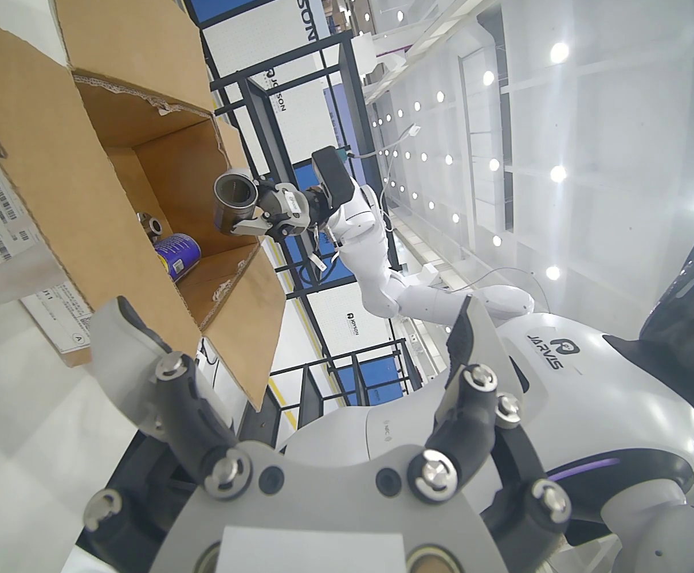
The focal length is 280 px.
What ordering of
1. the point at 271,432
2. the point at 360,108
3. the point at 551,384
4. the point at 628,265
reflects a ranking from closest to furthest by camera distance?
the point at 551,384
the point at 360,108
the point at 271,432
the point at 628,265

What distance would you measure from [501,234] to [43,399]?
646.5 centimetres

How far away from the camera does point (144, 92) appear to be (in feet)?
0.84

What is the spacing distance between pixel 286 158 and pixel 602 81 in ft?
16.01

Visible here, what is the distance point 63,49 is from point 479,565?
33.3cm

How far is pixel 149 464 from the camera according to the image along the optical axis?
0.236 ft

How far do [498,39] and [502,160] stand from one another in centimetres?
192.8

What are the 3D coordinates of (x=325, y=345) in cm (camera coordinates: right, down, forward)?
(-30.2, 81.5, 378.2)

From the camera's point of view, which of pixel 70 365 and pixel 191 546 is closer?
pixel 191 546

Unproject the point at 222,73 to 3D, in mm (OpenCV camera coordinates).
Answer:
(-1195, -2046, 2479)

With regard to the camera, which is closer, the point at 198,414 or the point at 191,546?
the point at 191,546

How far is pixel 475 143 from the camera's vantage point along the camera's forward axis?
17.493 feet

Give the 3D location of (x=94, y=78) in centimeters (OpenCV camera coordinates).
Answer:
(-20.3, -16.8, 19.2)

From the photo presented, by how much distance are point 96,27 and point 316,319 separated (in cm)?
343.6

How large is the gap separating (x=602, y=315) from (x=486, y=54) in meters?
4.74

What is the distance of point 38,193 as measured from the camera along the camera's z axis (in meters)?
0.11

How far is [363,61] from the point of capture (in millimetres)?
4418

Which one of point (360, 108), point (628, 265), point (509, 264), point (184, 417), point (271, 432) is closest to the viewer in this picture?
point (184, 417)

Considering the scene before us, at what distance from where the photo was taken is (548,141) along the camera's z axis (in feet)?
14.30

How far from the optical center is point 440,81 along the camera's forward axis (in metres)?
5.36

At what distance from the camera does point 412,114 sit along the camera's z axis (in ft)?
20.52

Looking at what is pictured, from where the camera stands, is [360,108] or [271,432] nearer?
[360,108]

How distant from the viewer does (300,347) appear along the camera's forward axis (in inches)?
123.44
